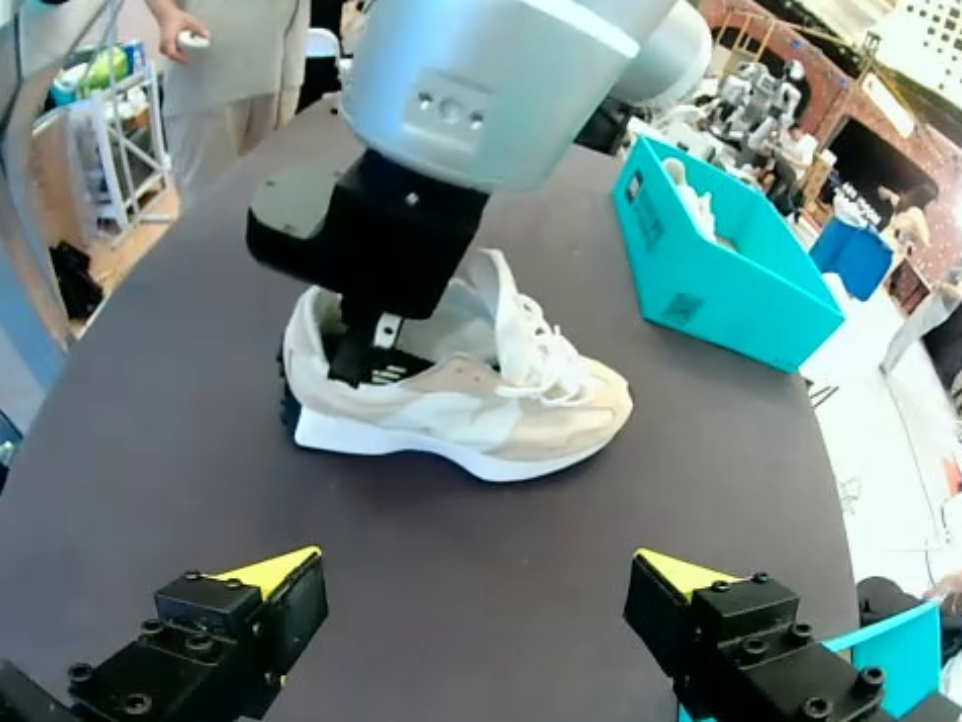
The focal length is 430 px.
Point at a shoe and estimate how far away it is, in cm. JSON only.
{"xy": [484, 389], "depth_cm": 27.7}
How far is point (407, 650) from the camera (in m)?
0.26
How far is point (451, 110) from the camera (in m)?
0.11
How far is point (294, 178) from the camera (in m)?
0.19
